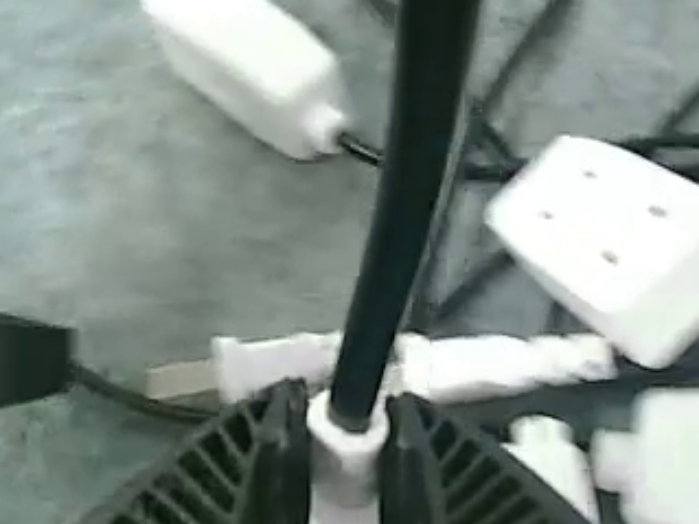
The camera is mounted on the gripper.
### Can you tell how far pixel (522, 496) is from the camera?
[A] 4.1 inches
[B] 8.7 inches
A

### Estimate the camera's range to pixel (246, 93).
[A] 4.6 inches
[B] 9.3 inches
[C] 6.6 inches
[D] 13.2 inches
B

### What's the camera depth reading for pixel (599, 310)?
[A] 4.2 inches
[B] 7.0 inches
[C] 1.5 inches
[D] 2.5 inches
B

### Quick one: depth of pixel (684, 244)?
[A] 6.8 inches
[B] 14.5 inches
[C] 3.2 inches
A

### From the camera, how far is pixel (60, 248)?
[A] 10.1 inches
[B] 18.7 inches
A

